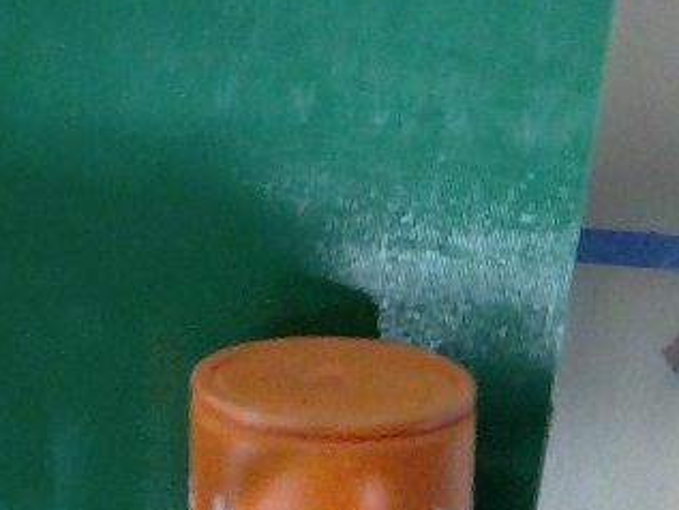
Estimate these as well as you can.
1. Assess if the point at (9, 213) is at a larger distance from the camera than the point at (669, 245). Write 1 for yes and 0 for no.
0
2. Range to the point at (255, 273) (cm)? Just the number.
17.8
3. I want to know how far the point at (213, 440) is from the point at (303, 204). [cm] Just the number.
4.8
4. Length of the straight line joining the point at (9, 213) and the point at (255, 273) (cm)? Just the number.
4.4
